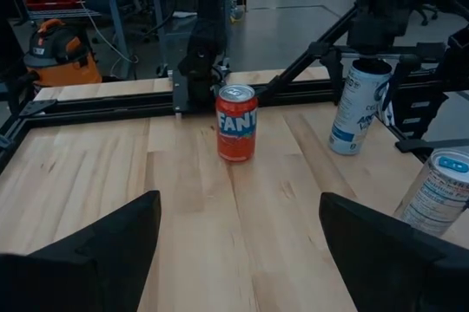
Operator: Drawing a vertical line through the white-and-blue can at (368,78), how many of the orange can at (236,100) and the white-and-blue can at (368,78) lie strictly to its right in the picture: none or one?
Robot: none
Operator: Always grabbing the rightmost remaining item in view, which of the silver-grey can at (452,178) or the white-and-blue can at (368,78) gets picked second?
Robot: the white-and-blue can
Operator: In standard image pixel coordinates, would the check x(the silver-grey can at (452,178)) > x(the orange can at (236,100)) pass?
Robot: yes
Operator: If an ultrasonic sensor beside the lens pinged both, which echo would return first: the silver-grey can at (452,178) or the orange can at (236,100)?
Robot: the silver-grey can
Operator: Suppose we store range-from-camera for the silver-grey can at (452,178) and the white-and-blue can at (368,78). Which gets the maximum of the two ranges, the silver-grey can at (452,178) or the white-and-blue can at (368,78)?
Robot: the white-and-blue can
